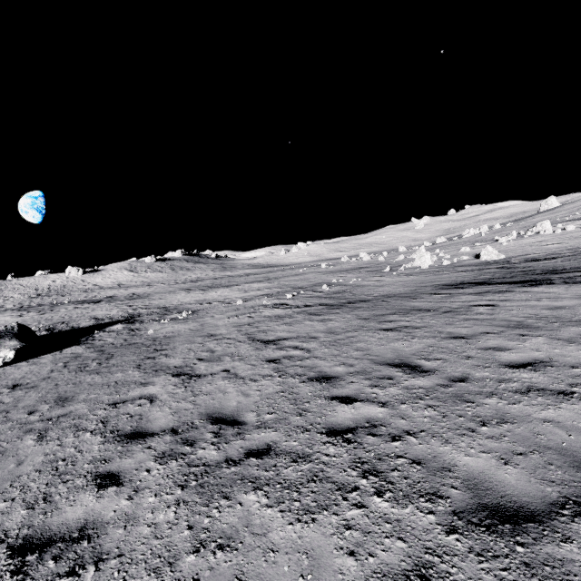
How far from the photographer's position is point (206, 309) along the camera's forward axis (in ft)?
74.4

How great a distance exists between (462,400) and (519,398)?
2.83 feet

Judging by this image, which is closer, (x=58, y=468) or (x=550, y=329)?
(x=58, y=468)

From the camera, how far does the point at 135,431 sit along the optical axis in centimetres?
575

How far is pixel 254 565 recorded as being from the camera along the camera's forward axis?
111 inches

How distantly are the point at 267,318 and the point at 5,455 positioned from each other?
1062 cm

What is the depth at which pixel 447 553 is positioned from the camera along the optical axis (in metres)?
2.66

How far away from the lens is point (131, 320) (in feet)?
75.1

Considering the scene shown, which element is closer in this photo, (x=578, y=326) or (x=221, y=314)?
(x=578, y=326)

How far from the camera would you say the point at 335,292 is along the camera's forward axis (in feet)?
66.2

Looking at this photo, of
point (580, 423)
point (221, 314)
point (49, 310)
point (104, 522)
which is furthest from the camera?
point (49, 310)

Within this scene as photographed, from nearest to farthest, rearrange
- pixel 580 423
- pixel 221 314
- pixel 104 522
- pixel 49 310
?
pixel 104 522, pixel 580 423, pixel 221 314, pixel 49 310

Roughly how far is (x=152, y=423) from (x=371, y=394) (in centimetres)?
448

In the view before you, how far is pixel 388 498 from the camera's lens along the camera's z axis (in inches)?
131

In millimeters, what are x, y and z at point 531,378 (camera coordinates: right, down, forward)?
(4489, 1632, 5410)

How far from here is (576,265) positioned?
1656cm

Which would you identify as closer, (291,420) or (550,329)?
(291,420)

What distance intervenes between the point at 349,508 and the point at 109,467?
12.9ft

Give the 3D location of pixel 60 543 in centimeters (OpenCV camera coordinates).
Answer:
(-272, 299, 343)

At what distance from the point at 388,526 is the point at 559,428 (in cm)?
295

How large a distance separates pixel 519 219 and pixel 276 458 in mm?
76293

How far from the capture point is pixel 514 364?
6.04 m

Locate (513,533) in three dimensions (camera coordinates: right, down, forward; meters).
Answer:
(2.11, 2.30, 2.75)
